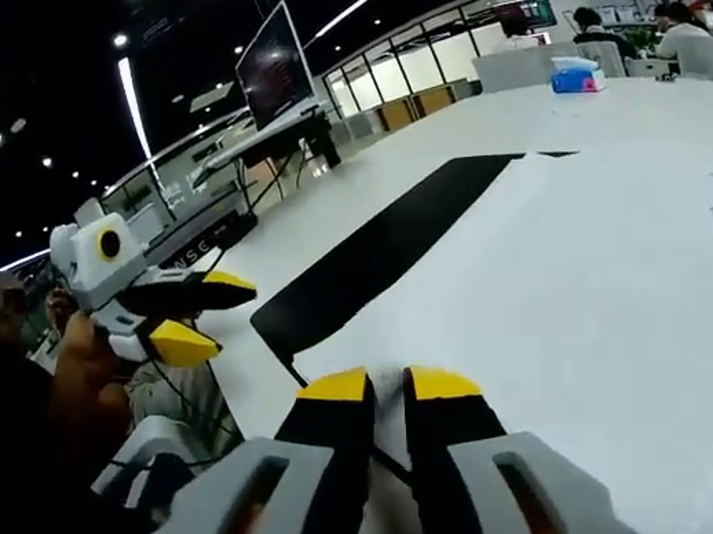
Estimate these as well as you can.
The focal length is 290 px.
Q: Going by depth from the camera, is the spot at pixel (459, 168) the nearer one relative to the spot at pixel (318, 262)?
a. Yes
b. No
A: b. No
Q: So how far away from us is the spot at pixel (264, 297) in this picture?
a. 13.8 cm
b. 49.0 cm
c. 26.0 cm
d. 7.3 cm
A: c. 26.0 cm
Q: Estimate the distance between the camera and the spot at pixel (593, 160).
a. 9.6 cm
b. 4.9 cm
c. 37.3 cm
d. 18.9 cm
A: d. 18.9 cm
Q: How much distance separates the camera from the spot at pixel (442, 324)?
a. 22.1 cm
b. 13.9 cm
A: b. 13.9 cm
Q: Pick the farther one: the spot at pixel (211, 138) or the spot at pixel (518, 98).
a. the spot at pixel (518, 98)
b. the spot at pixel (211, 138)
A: b. the spot at pixel (211, 138)
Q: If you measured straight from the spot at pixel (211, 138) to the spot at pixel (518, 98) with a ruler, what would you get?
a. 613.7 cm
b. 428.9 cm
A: a. 613.7 cm
